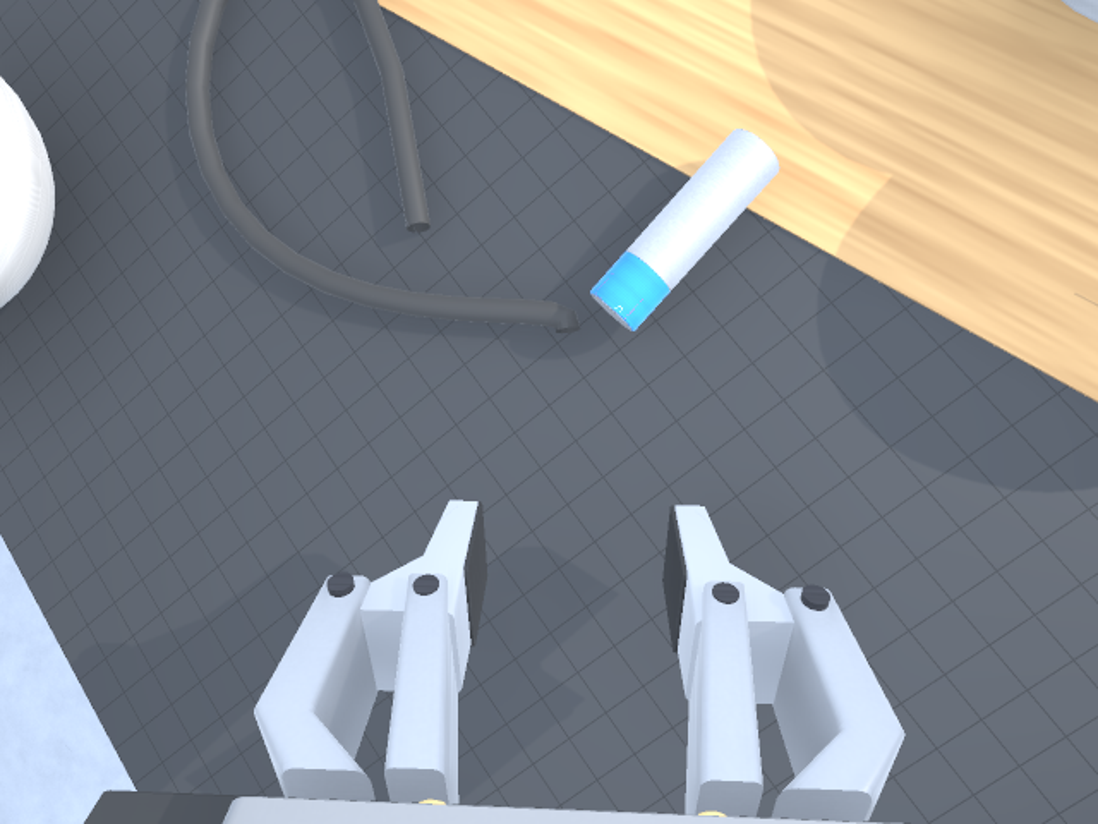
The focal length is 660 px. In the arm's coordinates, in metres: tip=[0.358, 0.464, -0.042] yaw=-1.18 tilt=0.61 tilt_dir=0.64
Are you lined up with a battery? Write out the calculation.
Battery: pixel (687, 229)
Where the gripper would land if lowered straight down: (589, 531)
Gap right in the image ≈ 0.024 m
Gap up in the image ≈ 0.070 m
Image right, in the arm's axes = (cos(yaw), sin(yaw)) = (cos(-1.18), sin(-1.18)) = (0.381, -0.925)
Image up, in the arm's axes = (-sin(yaw), cos(yaw)) = (0.925, 0.381)
Move = gap right × image right + gap up × image up = 0.024 × (0.381, -0.925) + 0.070 × (0.925, 0.381) = (0.074, 0.004) m
Target = tip + move = (0.358, 0.464) + (0.074, 0.004) = (0.432, 0.468) m
Length of the move = √(0.074² + 0.004²) = 0.074 m
Lined up (within 0.02 m)? 0.074 ≥ 0.02, so no
